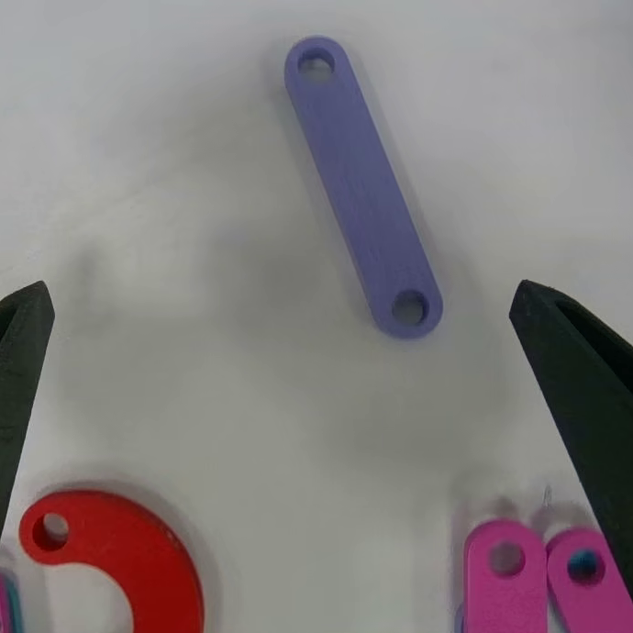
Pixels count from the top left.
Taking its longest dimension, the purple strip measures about 3.5 inches.
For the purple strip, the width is 0.8 inches.
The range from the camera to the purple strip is 6.3 inches.
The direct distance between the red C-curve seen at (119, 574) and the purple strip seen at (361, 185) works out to 4.9 inches.
